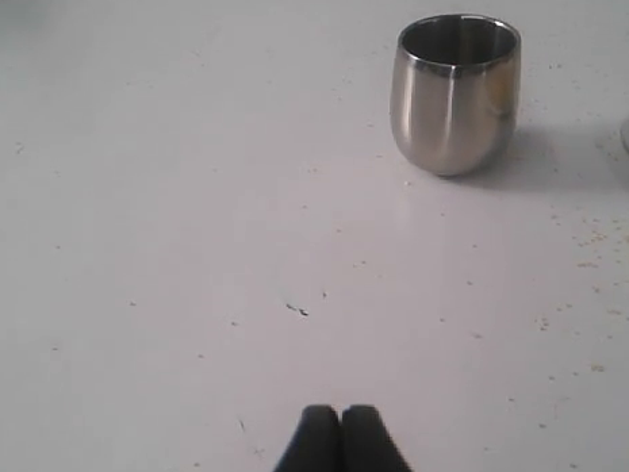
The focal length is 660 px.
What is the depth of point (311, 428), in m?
0.108
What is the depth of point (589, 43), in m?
0.524
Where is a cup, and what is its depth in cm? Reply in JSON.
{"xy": [456, 80], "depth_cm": 35.0}
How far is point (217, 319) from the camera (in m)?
0.326
